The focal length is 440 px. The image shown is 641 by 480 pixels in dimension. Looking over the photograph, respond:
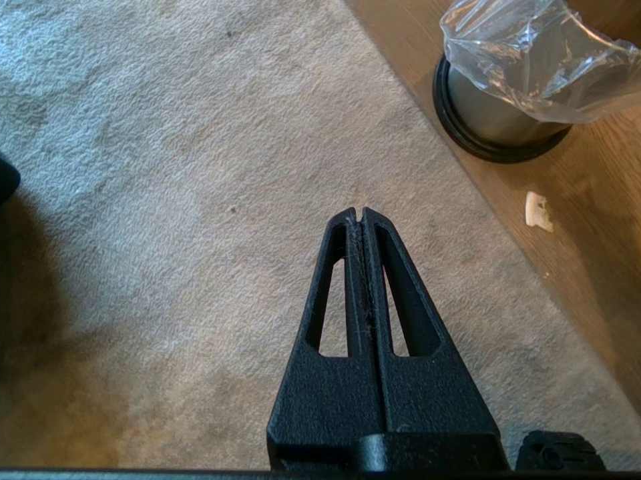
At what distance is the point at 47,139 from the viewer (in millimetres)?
678

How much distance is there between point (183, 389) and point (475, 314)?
1.489ft

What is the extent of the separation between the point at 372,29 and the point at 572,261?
0.49m

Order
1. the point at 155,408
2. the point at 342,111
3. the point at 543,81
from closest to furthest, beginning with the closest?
the point at 543,81 < the point at 155,408 < the point at 342,111

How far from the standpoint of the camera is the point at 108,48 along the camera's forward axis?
0.70 m

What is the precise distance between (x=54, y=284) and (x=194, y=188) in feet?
0.84

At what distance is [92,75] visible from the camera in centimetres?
69.2

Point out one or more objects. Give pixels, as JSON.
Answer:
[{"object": "trash bin", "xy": [509, 113]}]

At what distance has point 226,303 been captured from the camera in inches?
25.84

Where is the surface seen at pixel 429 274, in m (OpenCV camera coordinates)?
(0.167, 0.054, 0.671)

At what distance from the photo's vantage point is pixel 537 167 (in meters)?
0.70

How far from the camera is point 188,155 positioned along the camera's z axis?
2.235 ft

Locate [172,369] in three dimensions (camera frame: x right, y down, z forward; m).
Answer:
(-0.221, 0.193, 0.644)

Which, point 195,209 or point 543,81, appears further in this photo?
point 195,209

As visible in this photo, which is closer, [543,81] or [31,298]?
[543,81]

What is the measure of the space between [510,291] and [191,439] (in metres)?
0.53

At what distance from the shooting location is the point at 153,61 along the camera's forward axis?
2.290ft

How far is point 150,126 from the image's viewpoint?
685mm
